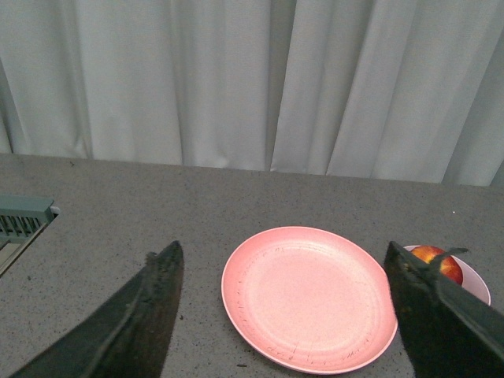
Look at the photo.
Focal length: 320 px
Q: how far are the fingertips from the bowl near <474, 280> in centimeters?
approximately 44.2 cm
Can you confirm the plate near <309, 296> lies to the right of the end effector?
yes
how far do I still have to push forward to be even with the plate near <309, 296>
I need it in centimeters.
approximately 21.9 cm
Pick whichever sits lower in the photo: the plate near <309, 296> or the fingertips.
the plate near <309, 296>
